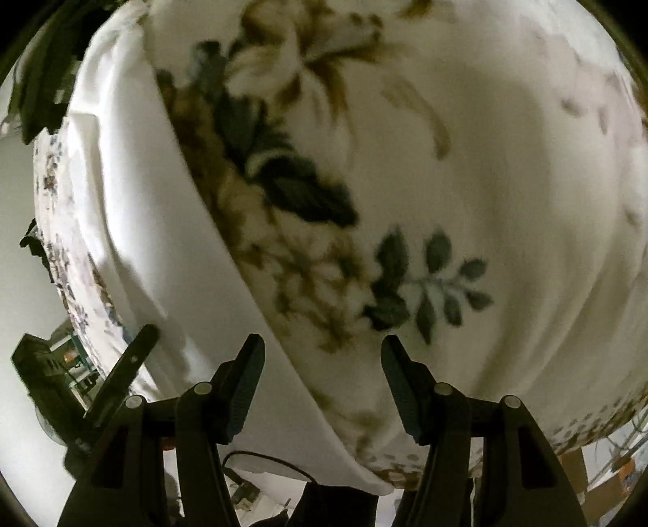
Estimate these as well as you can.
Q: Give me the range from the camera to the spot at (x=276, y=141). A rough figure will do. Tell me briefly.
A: 117 mm from the camera.
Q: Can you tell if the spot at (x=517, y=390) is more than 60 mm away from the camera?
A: Yes
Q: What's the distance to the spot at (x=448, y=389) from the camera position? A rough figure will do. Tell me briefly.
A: Depth: 75 mm.
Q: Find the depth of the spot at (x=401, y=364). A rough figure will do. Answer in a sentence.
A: I'd say 94 mm.
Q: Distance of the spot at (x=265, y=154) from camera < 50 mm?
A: No
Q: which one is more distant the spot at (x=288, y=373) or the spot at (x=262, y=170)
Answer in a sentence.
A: The spot at (x=288, y=373) is further away.
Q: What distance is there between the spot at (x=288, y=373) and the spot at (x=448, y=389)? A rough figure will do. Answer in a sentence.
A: It's about 124 mm.
